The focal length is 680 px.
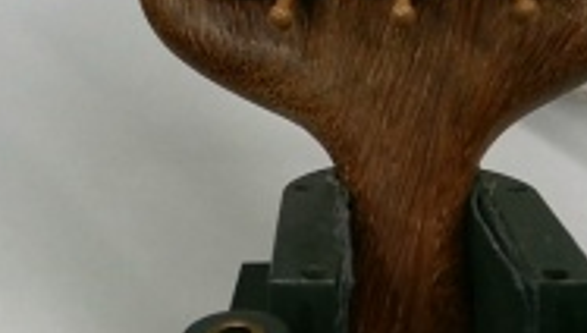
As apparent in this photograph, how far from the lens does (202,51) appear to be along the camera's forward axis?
0.268 feet

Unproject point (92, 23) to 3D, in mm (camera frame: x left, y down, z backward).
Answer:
(81, -58, -286)

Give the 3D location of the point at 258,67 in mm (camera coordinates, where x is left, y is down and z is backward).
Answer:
(4, -11, -79)

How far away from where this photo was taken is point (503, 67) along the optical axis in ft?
0.245

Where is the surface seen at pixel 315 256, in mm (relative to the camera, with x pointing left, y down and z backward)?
(-2, 9, -68)

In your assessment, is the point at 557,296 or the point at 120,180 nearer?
the point at 557,296

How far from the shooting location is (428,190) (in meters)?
0.077

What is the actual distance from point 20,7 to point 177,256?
151 mm

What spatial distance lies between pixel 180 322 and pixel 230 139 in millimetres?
73

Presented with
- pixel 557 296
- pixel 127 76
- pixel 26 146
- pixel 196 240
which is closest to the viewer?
pixel 557 296

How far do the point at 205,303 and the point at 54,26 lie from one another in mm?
150

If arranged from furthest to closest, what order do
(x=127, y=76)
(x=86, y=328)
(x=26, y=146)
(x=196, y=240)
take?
1. (x=127, y=76)
2. (x=26, y=146)
3. (x=196, y=240)
4. (x=86, y=328)

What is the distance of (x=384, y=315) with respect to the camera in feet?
0.260

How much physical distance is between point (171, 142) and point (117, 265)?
5.2 cm

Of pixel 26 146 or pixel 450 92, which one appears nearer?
pixel 450 92

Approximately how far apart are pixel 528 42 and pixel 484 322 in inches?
1.24

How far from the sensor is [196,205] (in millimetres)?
217

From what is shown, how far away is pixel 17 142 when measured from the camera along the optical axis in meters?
0.236

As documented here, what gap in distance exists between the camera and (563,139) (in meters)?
0.240

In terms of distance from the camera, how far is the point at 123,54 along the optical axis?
27.2cm

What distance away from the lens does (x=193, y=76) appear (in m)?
0.263

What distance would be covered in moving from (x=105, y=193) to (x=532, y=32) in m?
0.171

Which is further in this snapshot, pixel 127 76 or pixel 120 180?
pixel 127 76
